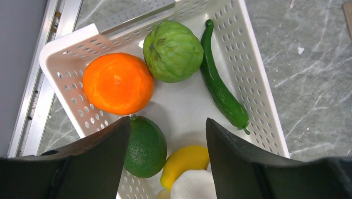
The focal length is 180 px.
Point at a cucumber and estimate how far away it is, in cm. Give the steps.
Pixel: (222, 89)
Edge pixels: (202, 36), (237, 129)
Size in pixels = sqrt((237 - 202)**2 + (129 - 36)**2) = 99 px
Actual size ~ 14.6 cm
Depth = focal length * actual size / size in pixels = 180 * 14.6 / 99 = 26.5 cm
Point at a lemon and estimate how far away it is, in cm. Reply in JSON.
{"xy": [185, 161], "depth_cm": 23.3}
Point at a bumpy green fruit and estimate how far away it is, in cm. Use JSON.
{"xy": [173, 50], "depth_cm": 19.1}
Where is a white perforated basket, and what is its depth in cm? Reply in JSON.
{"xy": [257, 74], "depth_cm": 20.2}
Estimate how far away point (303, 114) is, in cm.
30.3
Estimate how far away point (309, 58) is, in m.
0.28
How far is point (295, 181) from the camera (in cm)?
4.4
